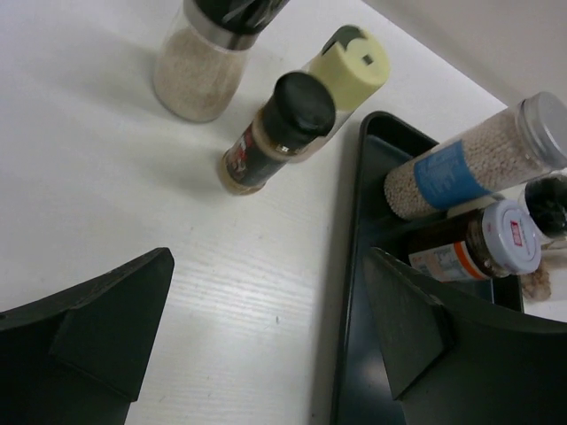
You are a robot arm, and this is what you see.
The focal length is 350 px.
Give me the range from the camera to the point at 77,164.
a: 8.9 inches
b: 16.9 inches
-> a
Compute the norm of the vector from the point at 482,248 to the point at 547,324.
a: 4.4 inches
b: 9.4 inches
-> b
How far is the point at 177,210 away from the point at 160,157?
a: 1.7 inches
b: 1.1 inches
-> a
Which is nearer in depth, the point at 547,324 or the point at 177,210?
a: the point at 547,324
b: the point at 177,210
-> a
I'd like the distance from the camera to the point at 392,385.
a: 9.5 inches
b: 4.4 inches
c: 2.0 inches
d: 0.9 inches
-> b
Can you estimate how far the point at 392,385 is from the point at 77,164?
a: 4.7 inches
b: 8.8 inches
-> b
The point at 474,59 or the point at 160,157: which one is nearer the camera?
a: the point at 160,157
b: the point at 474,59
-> a
